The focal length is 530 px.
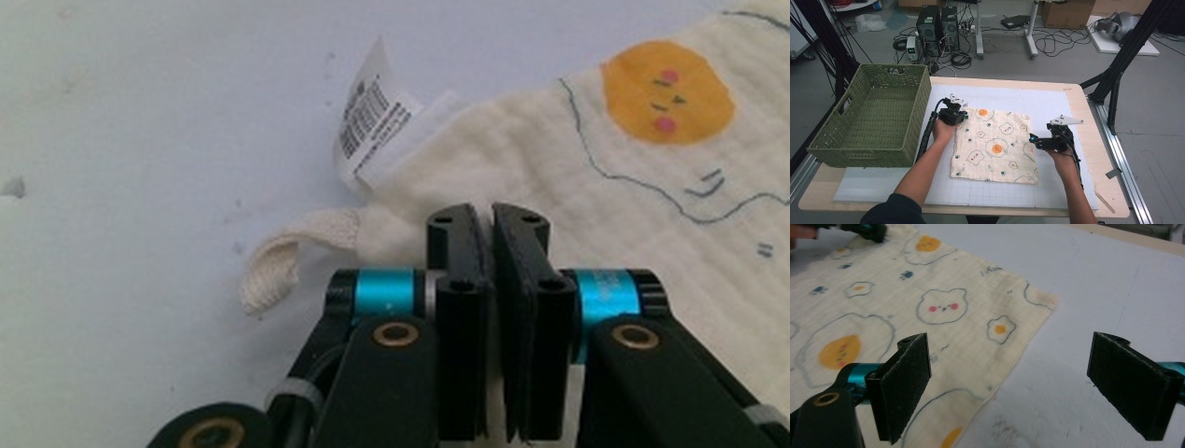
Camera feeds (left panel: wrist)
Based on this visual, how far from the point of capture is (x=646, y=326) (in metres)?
0.068

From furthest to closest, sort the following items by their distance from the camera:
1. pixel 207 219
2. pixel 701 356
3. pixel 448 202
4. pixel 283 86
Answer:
pixel 283 86 → pixel 207 219 → pixel 448 202 → pixel 701 356

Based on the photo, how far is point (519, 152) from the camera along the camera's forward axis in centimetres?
11.7

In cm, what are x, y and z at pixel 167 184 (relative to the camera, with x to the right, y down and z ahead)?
(-5.5, -0.9, 13.3)

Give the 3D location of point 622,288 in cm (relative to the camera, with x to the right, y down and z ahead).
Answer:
(3.3, 0.9, 7.5)

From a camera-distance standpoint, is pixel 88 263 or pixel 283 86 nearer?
pixel 88 263

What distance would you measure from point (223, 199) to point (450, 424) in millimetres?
80

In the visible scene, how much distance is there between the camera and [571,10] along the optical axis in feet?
0.517

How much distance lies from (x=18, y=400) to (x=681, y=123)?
0.533 ft

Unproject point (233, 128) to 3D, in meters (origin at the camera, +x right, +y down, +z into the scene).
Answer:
(-0.042, -0.025, 0.141)

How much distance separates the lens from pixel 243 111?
144 mm

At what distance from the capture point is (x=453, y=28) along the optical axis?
15.6 centimetres

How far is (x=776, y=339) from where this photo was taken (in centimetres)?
10.4

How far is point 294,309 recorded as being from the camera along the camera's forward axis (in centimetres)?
10.8

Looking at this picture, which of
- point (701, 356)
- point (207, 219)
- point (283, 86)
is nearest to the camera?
point (701, 356)

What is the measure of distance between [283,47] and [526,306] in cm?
11.5

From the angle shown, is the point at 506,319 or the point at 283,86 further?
the point at 283,86

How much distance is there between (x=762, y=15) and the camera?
15.3cm

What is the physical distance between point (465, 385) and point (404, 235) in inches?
1.38

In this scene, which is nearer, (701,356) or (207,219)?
(701,356)

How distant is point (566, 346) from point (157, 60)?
13.9cm

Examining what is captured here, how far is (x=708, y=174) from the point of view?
125mm

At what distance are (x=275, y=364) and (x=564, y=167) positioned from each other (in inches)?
3.10
